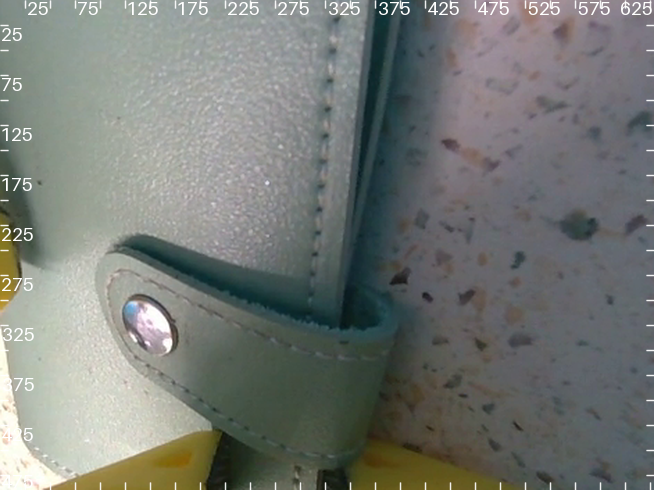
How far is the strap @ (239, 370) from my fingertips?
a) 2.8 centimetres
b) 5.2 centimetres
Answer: a
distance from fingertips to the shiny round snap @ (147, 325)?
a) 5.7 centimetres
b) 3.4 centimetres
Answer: b
